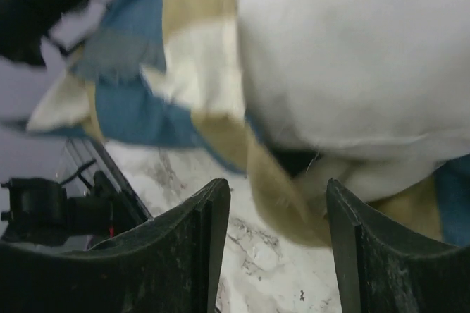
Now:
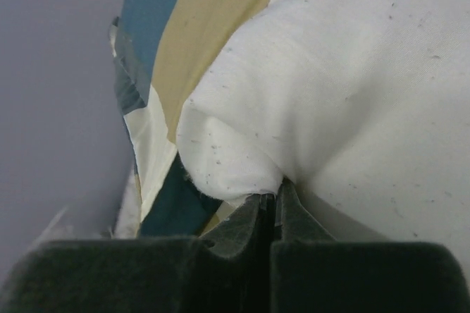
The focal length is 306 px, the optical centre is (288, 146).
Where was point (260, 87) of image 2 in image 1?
out of view
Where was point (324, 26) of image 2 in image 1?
out of view
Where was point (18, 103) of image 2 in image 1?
out of view
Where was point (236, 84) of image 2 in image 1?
out of view
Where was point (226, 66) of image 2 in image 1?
out of view
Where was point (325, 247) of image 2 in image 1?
on the gripper
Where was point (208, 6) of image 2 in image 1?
out of view
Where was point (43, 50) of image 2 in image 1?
out of view
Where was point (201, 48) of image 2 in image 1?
out of view
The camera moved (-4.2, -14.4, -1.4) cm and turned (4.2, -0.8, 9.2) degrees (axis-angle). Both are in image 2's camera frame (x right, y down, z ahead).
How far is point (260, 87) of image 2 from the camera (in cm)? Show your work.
Same point in image 1: out of view, so can't triangulate
Depth ≈ 12.8 cm
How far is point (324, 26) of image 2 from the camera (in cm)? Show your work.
Same point in image 1: out of view, so can't triangulate
Depth ≈ 11.7 cm
